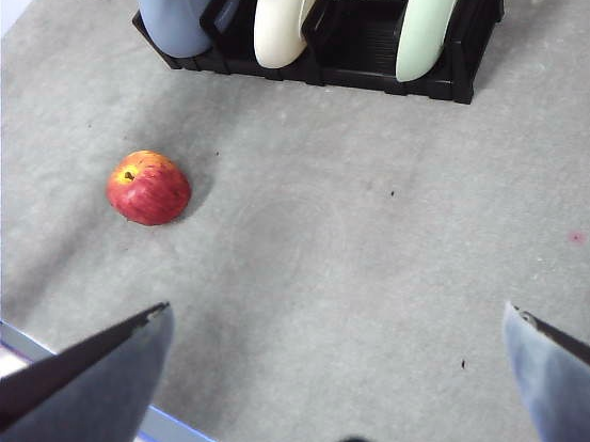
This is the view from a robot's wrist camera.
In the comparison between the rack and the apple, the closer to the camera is the apple.
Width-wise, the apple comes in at 76 millimetres.
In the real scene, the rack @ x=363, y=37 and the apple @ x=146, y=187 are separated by 283 millimetres, point to point.
